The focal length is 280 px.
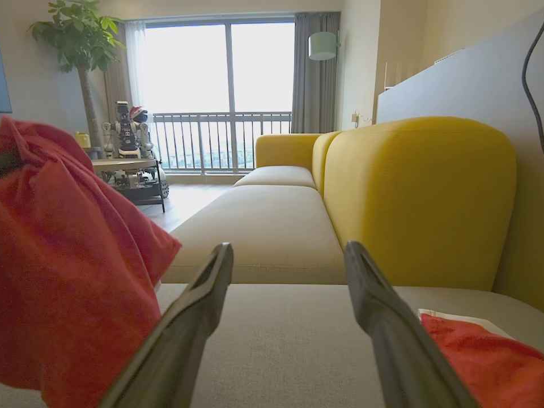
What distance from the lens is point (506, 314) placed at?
1.356 ft

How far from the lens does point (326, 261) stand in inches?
28.34

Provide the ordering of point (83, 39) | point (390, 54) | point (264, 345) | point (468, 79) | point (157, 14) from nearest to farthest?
point (264, 345) → point (468, 79) → point (390, 54) → point (83, 39) → point (157, 14)

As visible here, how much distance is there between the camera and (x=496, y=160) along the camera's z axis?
0.544 meters

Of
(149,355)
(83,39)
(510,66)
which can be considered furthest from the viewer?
(83,39)

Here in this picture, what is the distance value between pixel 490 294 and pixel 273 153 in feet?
8.774

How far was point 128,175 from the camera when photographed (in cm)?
307.9

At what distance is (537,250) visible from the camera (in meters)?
0.501

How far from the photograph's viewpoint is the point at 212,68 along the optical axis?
402.4 cm

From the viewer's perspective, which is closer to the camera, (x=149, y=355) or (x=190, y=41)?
(x=149, y=355)

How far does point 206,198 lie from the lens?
10.421 feet

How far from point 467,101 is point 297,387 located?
2.892ft

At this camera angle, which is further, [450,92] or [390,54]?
[390,54]

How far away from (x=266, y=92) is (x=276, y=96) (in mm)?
143

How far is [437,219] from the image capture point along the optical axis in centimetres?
58.3

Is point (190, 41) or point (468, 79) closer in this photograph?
point (468, 79)

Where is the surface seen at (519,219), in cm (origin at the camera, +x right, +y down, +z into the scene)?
(51.5, 3.1, 54.9)

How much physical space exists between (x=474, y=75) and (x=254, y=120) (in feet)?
11.506

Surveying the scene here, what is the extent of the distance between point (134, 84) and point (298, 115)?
2207 millimetres

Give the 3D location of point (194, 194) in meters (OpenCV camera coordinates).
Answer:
(-0.913, -0.105, 3.380)

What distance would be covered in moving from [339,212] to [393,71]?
4.004ft

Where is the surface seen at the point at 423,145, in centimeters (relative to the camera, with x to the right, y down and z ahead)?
(31.0, -12.0, 57.1)

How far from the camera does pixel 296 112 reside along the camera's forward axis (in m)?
3.785
